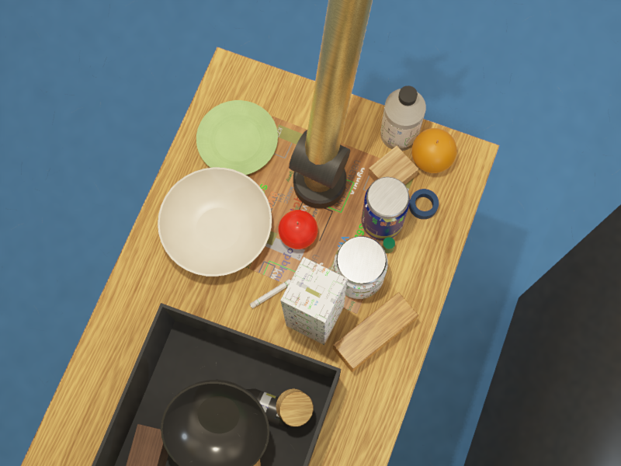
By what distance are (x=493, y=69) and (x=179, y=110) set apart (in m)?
0.975

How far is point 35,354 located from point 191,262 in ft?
3.669

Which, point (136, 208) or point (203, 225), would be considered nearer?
point (203, 225)

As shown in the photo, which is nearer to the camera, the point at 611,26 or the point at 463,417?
the point at 463,417

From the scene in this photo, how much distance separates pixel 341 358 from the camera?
1373 mm

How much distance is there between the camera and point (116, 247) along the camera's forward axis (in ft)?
7.935

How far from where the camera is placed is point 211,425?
51.23 inches

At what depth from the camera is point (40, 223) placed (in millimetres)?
2442

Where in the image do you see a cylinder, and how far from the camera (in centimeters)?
[388, 245], 141.4 centimeters

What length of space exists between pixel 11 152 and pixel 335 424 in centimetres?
158.6

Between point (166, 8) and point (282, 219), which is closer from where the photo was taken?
point (282, 219)

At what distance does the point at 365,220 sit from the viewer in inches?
55.20

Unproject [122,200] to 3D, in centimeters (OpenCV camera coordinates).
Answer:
(-55.8, -9.5, 245.9)

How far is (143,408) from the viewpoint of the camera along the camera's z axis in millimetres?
1369

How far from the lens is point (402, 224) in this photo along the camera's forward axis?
55.29 inches

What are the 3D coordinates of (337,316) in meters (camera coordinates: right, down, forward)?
(0.044, 0.138, 1.372)

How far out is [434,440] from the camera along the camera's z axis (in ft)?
7.394

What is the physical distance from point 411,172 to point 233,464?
0.574 meters
